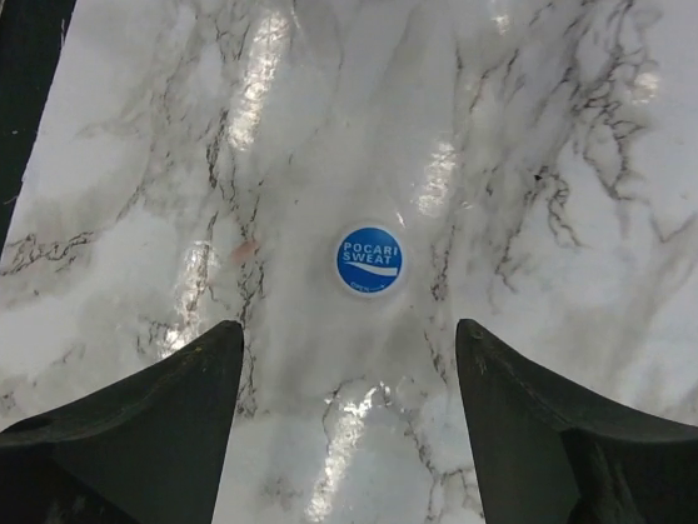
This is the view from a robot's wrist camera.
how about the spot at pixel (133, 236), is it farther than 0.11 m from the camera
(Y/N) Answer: Y
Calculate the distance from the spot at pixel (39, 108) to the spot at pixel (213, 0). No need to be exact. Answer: 0.08 m
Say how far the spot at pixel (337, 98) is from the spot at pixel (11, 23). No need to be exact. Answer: 0.13 m
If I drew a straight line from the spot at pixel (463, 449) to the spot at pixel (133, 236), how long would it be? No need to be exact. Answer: 0.16 m
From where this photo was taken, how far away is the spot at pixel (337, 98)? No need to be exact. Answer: 0.19 m
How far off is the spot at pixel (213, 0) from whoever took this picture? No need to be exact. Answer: 0.19 m
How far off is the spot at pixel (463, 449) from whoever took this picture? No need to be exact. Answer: 0.21 m
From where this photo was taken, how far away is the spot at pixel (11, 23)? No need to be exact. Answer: 0.19 m
